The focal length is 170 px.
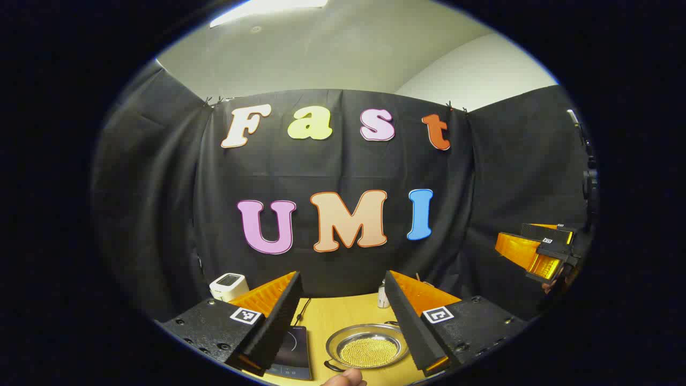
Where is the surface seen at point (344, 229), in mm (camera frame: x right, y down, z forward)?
(6, 172, 755)

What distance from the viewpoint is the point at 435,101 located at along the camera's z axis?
45.28 inches

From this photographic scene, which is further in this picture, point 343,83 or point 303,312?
point 343,83

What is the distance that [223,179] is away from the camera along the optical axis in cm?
74.7

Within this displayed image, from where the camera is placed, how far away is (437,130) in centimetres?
79.9

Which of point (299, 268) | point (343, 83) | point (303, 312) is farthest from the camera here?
point (343, 83)

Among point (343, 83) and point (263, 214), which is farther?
point (343, 83)

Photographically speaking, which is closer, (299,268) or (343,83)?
(299,268)

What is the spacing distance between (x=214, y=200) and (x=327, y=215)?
0.633 metres

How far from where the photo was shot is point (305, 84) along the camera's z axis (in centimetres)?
174.8

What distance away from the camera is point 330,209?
75.5cm

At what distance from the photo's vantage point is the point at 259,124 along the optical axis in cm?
77.0

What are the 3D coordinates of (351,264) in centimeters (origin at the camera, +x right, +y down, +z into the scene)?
(4.0, 37.1, 75.7)

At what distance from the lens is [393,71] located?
1.499 meters

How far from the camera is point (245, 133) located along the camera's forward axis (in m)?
0.765

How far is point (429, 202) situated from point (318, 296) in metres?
0.792

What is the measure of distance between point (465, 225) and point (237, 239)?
1.249m

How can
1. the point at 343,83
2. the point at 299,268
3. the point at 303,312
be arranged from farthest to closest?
the point at 343,83 > the point at 299,268 > the point at 303,312

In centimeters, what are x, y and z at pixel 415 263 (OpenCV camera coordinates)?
(37.2, 40.1, 77.2)

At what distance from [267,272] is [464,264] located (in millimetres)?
1105

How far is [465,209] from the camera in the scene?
0.788 metres

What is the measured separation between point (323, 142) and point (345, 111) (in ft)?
0.778

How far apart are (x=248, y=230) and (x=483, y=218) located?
1.209 m
